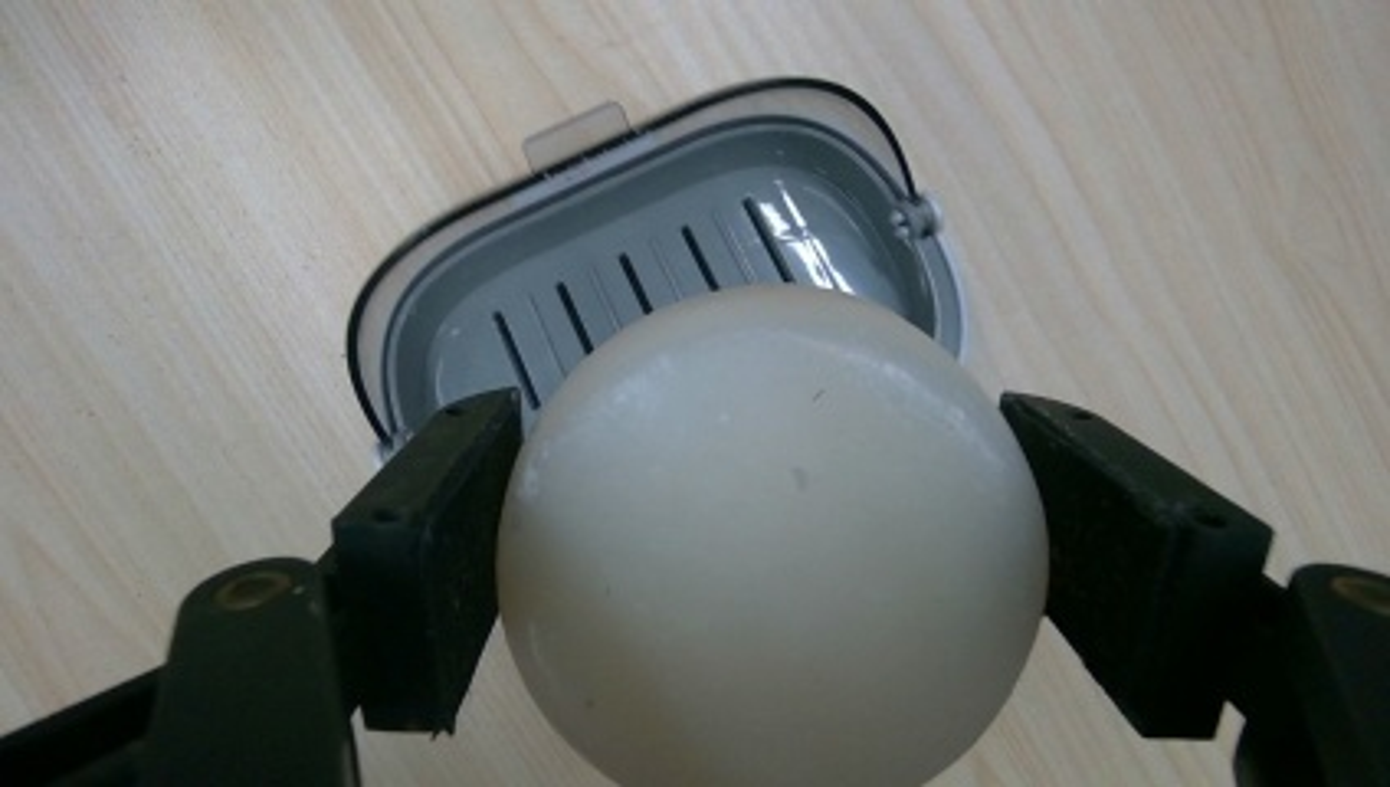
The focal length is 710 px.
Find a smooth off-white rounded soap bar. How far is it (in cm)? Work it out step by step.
Pixel: (775, 536)
Edges: (499, 536), (1044, 536)
Size in pixels = 1044 − 499 = 545 px
Physical size ≈ 6.4 cm
Depth = focal length × physical size / size in pixels = 710 × 6.4 / 545 = 8.3 cm
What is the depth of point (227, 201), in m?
0.189
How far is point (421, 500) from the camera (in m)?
0.070
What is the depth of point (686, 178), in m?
0.193
